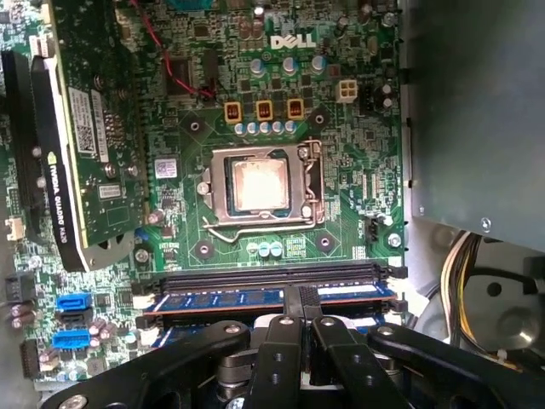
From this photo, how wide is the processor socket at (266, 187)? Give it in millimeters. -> Looks like 51 millimeters.
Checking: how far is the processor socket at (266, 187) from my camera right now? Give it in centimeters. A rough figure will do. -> The depth is 20 centimeters.
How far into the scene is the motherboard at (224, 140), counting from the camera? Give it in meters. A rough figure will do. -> Roughly 0.20 meters.
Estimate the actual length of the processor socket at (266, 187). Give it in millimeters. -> Roughly 73 millimeters at its longest.
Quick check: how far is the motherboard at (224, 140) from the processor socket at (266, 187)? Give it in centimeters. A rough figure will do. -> Estimated: 4 centimeters.
